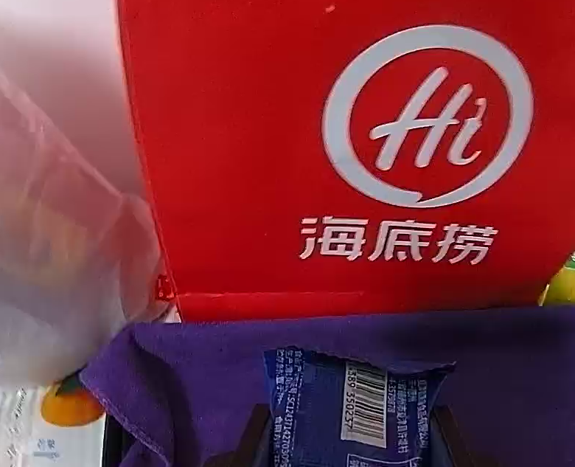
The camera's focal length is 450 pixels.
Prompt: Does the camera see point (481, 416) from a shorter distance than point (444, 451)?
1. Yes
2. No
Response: 2

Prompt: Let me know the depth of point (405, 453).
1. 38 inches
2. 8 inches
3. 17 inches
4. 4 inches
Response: 4

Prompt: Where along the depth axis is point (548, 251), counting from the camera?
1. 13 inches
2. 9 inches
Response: 2

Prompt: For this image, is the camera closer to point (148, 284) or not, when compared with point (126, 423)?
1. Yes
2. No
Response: 2

